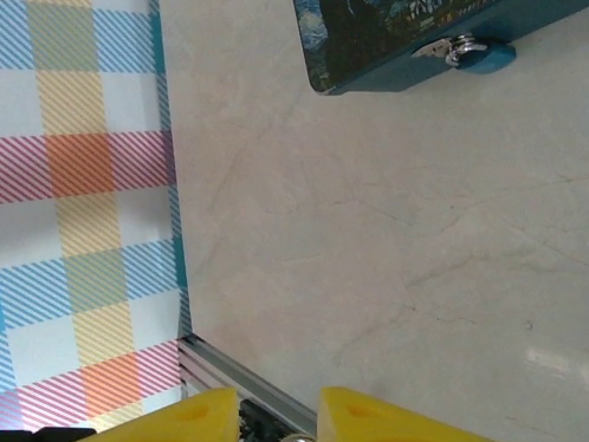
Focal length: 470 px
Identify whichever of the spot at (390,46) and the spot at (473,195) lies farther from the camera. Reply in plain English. Between the spot at (473,195) and the spot at (390,46), the one that lies farther from the camera is the spot at (473,195).
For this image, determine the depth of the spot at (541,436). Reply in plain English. The spot at (541,436) lies at roughly 300 millimetres from the camera.
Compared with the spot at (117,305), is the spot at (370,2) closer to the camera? yep
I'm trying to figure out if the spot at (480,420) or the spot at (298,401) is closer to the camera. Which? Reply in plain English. Comparing the spot at (480,420) with the spot at (298,401), the nearer to the camera is the spot at (480,420).
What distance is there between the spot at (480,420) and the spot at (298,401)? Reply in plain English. From the spot at (480,420) to the spot at (298,401) it is 230 millimetres.
